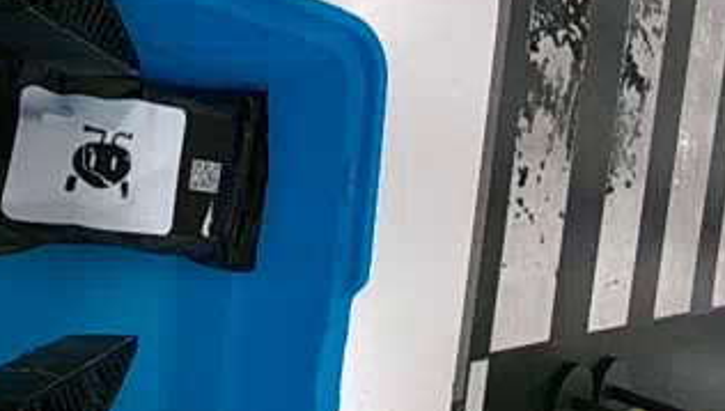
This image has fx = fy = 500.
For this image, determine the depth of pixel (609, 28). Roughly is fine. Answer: 2.1m.
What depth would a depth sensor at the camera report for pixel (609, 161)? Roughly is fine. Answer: 2.3m.
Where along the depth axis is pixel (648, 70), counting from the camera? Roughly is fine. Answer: 2.4m.
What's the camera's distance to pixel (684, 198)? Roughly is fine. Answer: 2.9m.
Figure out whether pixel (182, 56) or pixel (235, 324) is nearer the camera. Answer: Pixel (182, 56).
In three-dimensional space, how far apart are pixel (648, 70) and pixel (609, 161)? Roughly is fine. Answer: 0.5m.
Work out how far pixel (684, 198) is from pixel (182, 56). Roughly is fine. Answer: 3.3m.
